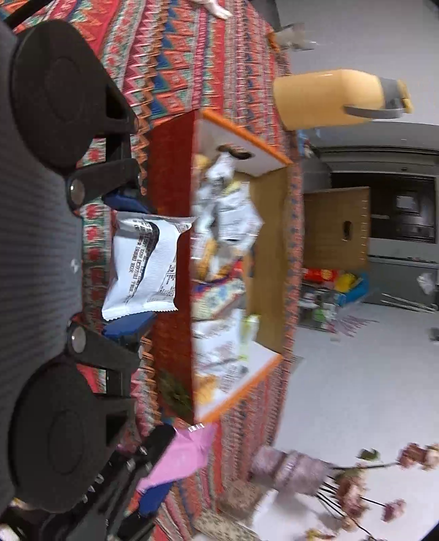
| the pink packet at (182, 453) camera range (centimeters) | 16.5 |
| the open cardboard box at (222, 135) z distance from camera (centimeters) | 24.3 |
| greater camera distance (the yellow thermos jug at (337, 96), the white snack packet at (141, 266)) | yellow thermos jug |
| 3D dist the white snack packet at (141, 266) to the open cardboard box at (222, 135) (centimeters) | 18.6 |
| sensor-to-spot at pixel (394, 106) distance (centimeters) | 32.6 |
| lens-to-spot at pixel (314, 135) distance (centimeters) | 258.7 |
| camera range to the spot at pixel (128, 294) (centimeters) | 13.0 |
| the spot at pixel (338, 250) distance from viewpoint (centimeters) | 106.7 |
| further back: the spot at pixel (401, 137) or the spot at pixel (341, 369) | spot at pixel (401, 137) |
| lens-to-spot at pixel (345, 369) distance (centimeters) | 133.4 |
